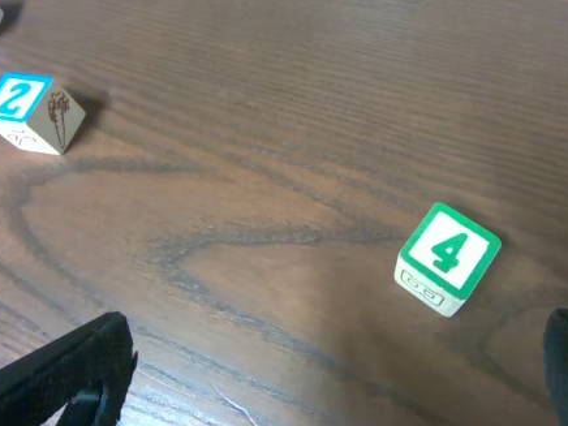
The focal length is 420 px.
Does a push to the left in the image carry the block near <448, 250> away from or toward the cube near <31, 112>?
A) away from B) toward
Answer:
B
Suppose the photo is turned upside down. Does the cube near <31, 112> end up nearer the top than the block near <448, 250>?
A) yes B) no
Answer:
B
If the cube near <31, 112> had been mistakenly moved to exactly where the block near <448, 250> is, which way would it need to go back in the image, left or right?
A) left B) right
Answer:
A
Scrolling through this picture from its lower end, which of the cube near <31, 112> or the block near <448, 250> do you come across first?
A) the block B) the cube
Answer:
A
